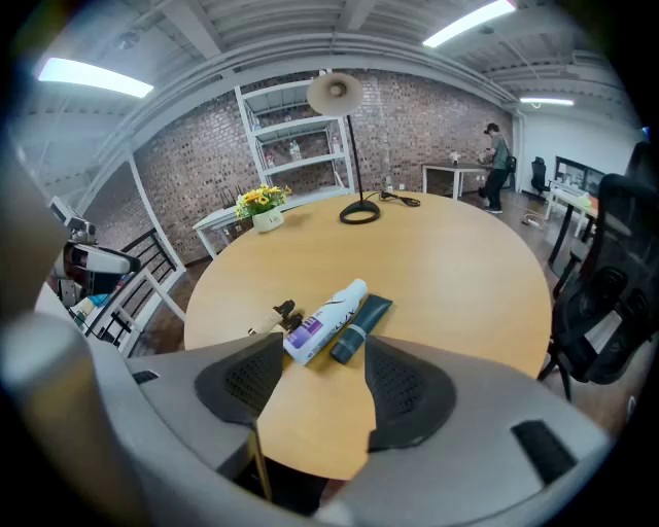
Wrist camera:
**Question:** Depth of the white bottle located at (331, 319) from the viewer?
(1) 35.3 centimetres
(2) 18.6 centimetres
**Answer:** 2

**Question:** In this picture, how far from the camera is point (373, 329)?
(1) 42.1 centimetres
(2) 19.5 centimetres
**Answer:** 2

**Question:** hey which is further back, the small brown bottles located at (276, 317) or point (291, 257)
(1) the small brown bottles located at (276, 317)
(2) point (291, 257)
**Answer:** 2

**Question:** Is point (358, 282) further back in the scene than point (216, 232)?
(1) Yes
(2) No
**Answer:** 2

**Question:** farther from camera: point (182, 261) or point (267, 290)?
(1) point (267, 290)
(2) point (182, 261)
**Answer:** 2

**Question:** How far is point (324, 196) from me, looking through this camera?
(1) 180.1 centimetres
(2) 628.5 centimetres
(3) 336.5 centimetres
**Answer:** 1

